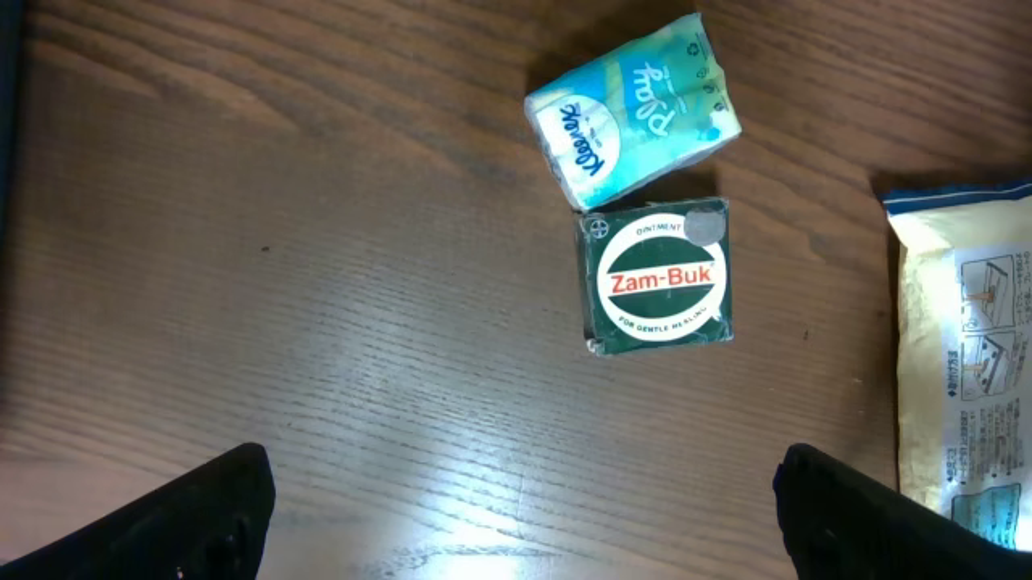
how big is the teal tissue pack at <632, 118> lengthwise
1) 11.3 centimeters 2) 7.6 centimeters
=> 2
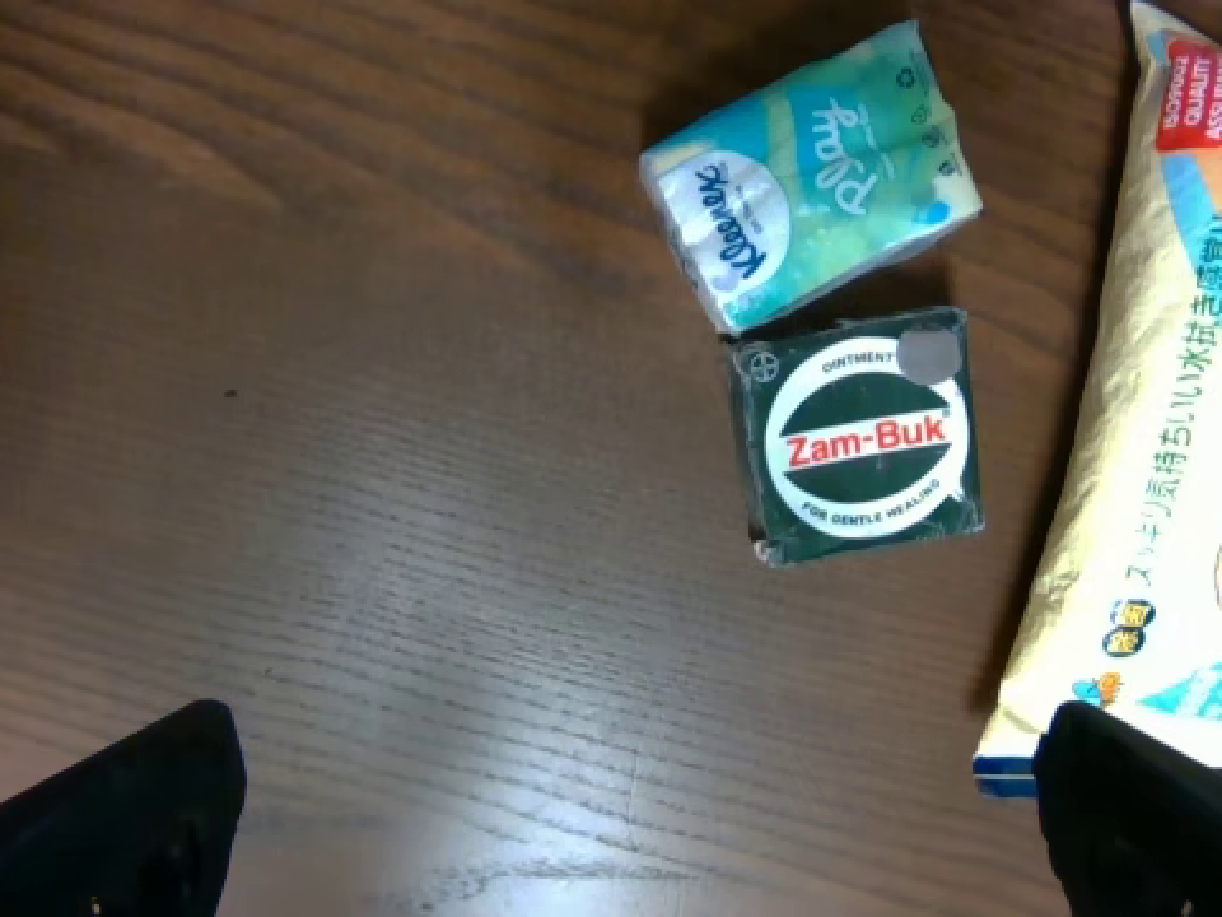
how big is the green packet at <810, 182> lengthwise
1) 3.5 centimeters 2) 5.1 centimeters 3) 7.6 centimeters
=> 3
